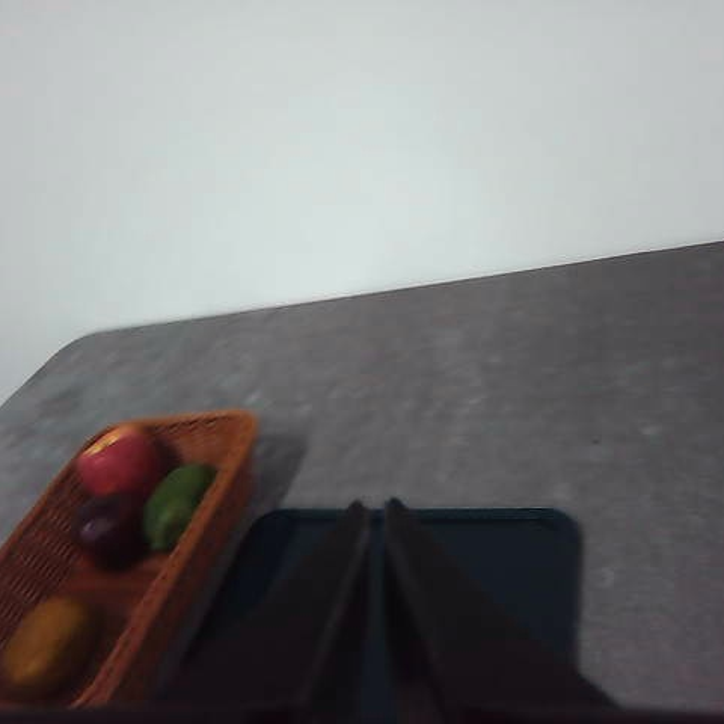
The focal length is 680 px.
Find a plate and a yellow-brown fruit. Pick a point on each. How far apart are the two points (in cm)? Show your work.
Plate: pixel (498, 557), depth ≈ 47.0 cm
Yellow-brown fruit: pixel (52, 641), depth ≈ 48.1 cm
Offset across the image ≈ 31.8 cm
Depth offset = 48.1 - 47.0 = 1.1 cm
Distance = √(offset across the image² + depth offset²) = √(31.8² + 1.1²) = 31.8 cm
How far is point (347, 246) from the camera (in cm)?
83.9
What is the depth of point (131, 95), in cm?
80.0
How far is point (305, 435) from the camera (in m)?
0.66
